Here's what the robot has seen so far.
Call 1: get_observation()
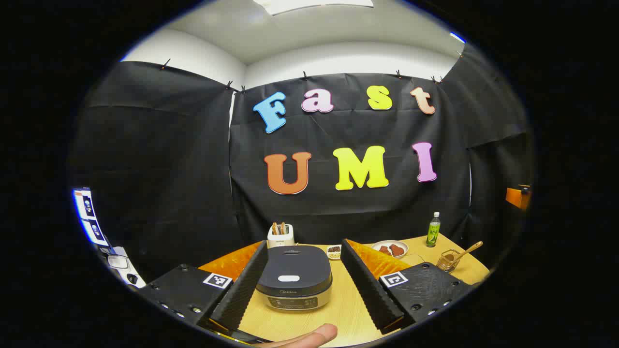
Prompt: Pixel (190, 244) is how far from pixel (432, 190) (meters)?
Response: 1.607 m

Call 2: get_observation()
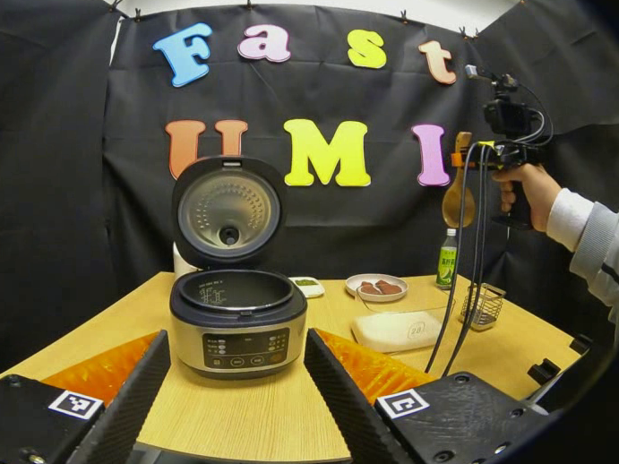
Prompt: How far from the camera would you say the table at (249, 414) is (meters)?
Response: 0.305 m

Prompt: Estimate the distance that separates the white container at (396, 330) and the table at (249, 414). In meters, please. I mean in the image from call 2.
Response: 0.315 m

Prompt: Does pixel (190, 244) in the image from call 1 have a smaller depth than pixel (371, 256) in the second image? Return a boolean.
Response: True

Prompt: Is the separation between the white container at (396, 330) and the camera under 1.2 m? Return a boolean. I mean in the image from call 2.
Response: True

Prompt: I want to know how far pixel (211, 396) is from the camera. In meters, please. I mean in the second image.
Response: 0.332 m

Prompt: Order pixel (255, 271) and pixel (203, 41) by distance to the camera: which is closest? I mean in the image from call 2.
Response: Pixel (255, 271)

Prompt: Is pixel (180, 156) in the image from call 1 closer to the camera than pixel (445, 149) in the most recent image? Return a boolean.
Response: True

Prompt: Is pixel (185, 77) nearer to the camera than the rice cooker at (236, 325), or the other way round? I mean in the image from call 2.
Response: The rice cooker at (236, 325)

